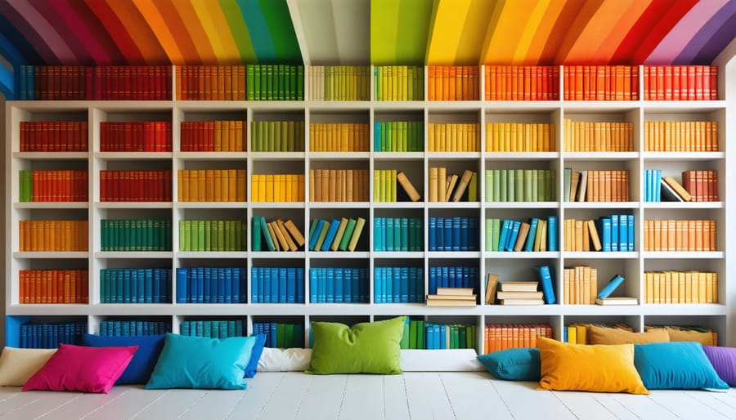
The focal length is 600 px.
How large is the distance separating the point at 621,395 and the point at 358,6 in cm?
332

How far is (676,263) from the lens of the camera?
5230 mm

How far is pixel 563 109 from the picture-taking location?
4.92m

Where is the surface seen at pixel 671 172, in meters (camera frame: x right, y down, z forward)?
(2.64, -0.33, 5.19)

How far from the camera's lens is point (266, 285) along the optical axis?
4949 mm

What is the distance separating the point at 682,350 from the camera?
4125mm

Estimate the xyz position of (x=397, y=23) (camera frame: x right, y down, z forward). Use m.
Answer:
(0.22, -1.41, 4.52)

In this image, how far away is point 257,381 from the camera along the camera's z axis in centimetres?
423

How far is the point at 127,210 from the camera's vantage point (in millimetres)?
5234

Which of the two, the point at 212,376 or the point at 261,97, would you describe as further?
the point at 261,97

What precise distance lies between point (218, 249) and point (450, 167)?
209 cm

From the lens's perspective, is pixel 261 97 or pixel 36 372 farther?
pixel 261 97

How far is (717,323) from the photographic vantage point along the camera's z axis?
4.94 m

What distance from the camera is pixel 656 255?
15.9ft

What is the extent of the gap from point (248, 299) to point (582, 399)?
104 inches

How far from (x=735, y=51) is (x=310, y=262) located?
3.80 metres

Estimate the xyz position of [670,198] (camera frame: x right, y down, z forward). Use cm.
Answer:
(251, -9, 496)

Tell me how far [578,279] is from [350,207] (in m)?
1.97

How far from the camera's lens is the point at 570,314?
191 inches

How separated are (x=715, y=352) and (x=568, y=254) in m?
1.24
